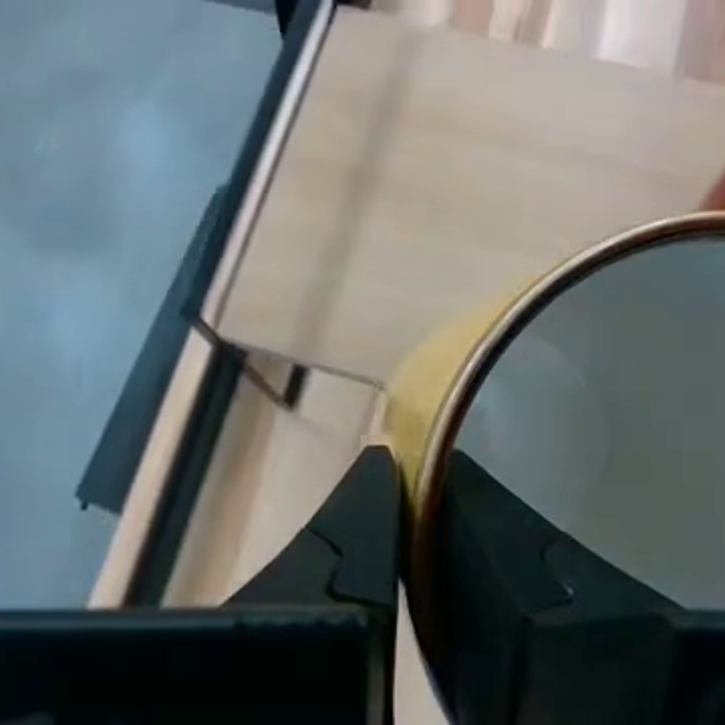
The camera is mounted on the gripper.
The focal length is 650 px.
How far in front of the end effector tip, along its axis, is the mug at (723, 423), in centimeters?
2.5cm more.
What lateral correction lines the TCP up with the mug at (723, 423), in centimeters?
Around 6.4cm right.
